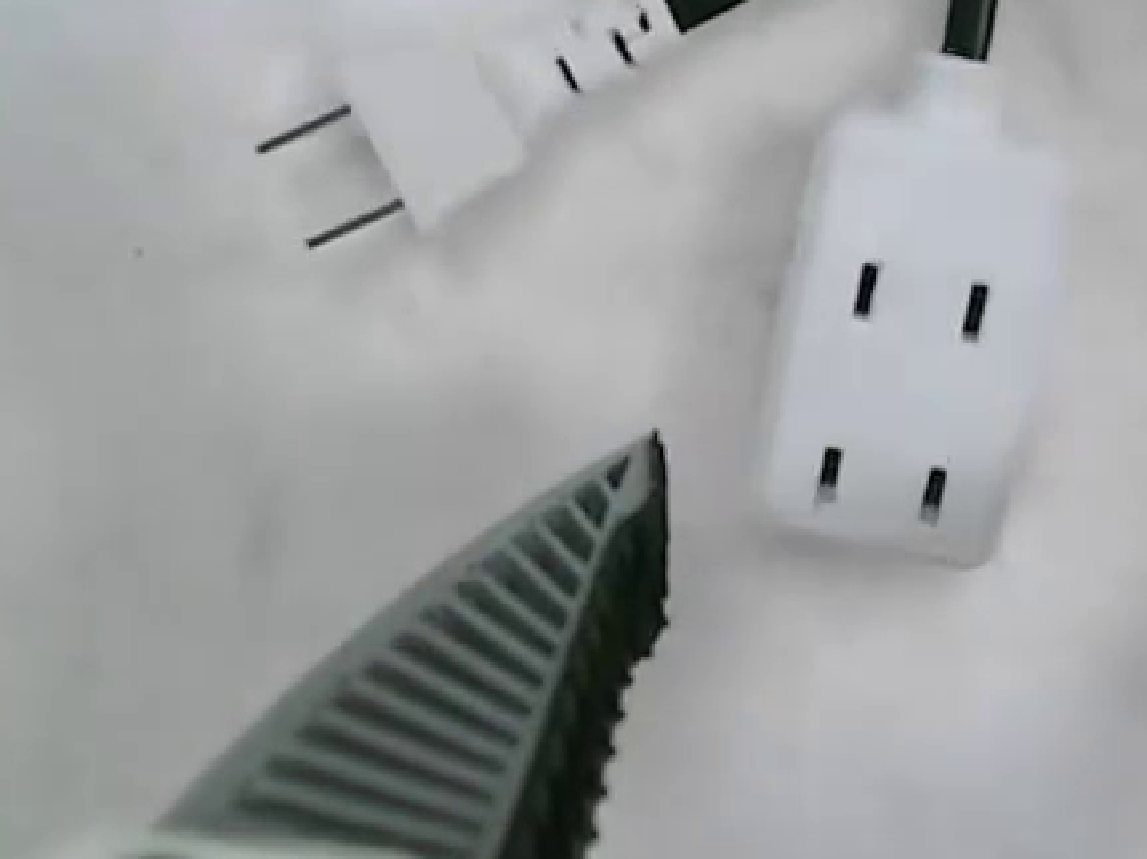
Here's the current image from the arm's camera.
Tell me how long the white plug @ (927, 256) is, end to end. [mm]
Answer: 59 millimetres
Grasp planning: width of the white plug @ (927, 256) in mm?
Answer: 30 millimetres
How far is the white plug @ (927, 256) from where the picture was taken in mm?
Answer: 140 millimetres
